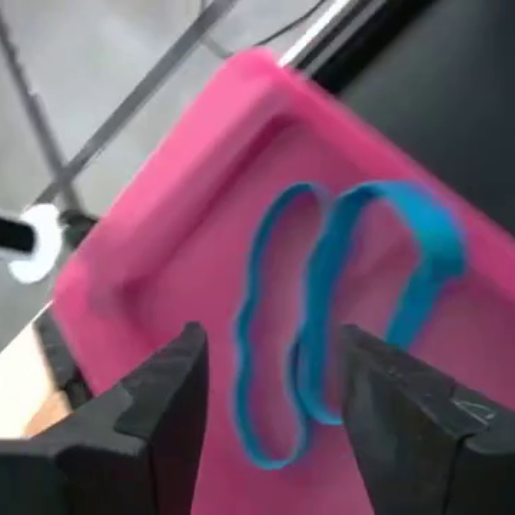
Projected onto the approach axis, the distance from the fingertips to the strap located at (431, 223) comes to 7.4 cm.
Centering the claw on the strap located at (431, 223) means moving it 6.6 cm right and 0.9 cm up.
